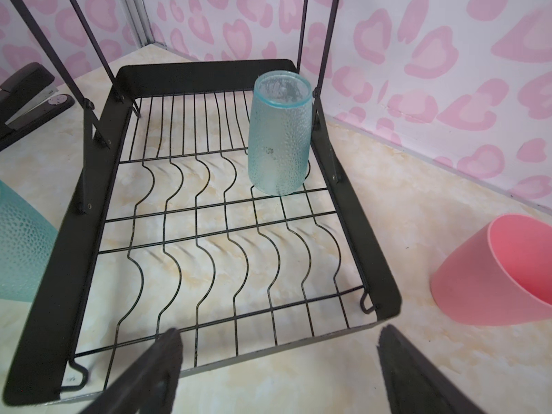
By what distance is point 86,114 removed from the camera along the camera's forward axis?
0.825ft

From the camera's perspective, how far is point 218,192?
0.300 metres

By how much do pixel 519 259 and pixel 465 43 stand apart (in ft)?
0.859

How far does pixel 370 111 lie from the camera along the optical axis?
42.2cm

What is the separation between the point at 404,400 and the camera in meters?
0.074

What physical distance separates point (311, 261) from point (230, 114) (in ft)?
0.909

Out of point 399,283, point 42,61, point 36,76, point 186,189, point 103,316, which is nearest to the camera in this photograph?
point 103,316

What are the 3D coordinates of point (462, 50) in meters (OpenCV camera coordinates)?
(0.249, -0.196, 0.307)

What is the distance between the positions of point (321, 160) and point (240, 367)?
252mm

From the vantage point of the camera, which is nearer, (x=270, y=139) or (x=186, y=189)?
(x=270, y=139)

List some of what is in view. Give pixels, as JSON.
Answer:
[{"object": "black wire dish rack", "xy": [60, 258]}]

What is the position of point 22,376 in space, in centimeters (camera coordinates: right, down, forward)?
(-17.1, 10.6, 15.7)

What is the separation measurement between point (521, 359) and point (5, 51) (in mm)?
884

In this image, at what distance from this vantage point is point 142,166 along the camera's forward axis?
322mm

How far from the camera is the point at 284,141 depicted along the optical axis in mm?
239

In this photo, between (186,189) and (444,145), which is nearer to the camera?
(186,189)

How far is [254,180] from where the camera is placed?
0.297 m

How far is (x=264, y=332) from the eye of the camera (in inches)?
8.81
